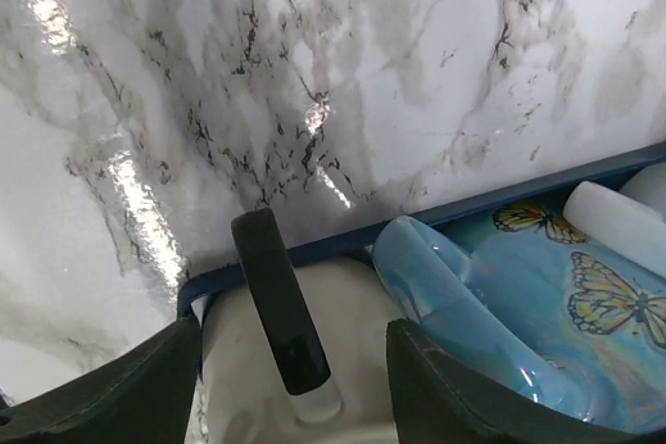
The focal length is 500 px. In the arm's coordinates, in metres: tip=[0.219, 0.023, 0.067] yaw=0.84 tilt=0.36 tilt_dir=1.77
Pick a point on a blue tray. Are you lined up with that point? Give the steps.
Blue tray: pixel (610, 172)
Spot straight below the gripper: (291, 332)
Error right in the image: about 0.137 m
Error up in the image: about 0.021 m
Image right, in the arm's axes = (cos(yaw), sin(yaw)) = (cos(0.84), sin(0.84)) = (0.667, 0.745)
Image up, in the arm's axes = (-sin(yaw), cos(yaw)) = (-0.745, 0.667)
Move = error right * image right + error up * image up = 0.137 * (0.667, 0.745) + 0.021 * (-0.745, 0.667) = (0.076, 0.116) m
Target = tip + move = (0.219, 0.023) + (0.076, 0.116) = (0.295, 0.139) m
Length of the move = sqrt(0.076^2 + 0.116^2) = 0.139 m
Lined up (within 0.02 m)? 0.139 >= 0.02, so no
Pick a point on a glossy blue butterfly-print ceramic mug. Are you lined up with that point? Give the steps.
Glossy blue butterfly-print ceramic mug: pixel (528, 300)
Spot straight below the gripper: (291, 332)
Error right in the image: about 0.077 m
Error up in the image: about 0.001 m
Image right, in the arm's axes = (cos(yaw), sin(yaw)) = (cos(0.84), sin(0.84)) = (0.667, 0.745)
Image up, in the arm's axes = (-sin(yaw), cos(yaw)) = (-0.745, 0.667)
Move = error right * image right + error up * image up = 0.077 * (0.667, 0.745) + 0.001 * (-0.745, 0.667) = (0.051, 0.058) m
Target = tip + move = (0.219, 0.023) + (0.051, 0.058) = (0.270, 0.081) m
Length of the move = sqrt(0.051^2 + 0.058^2) = 0.077 m
Lined up (within 0.02 m)? 0.077 >= 0.02, so no
